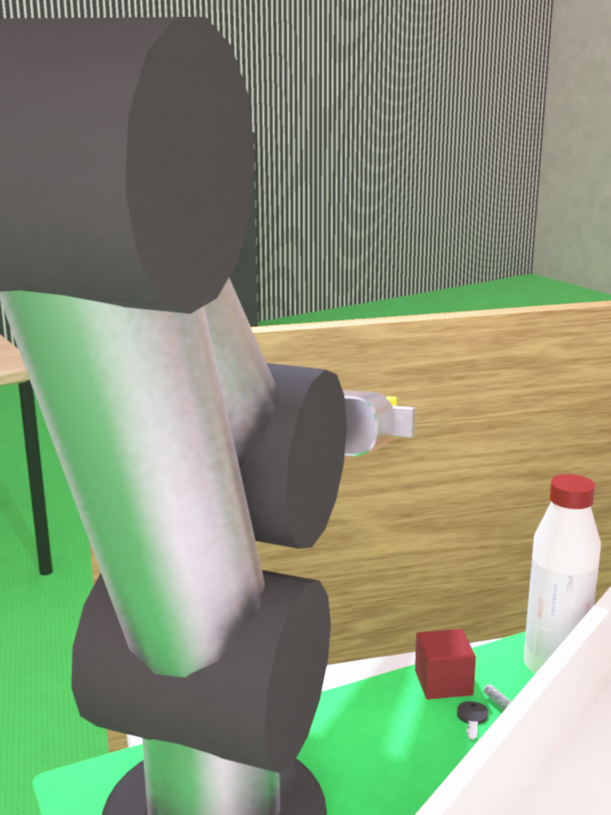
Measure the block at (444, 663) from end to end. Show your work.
True size: about 4.6 cm
Edge pixels: (442, 630), (448, 697)
Apparent size = sqrt((448 - 442)^2 + (697 - 630)^2) = 67 px
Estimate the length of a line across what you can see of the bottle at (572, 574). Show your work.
True size: about 4.5 cm
Edge pixels: (531, 571), (596, 577)
Apparent size = sqrt((596 - 531)^2 + (577 - 571)^2) = 65 px
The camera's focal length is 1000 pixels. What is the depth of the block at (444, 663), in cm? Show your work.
Distance from the camera = focal length * true size / apparent size = 1000 * 4.6 / 67 = 68.7 cm
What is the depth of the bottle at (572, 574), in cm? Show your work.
Distance from the camera = focal length * true size / apparent size = 1000 * 4.5 / 65 = 69.2 cm
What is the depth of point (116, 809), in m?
0.562
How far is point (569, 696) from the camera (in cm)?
64.3
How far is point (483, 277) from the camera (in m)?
4.482
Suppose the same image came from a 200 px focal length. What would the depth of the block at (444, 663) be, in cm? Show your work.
Distance from the camera = focal length * true size / apparent size = 200 * 4.6 / 67 = 13.7 cm
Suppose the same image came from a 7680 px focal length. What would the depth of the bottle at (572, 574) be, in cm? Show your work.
Distance from the camera = focal length * true size / apparent size = 7680 * 4.5 / 65 = 531.7 cm
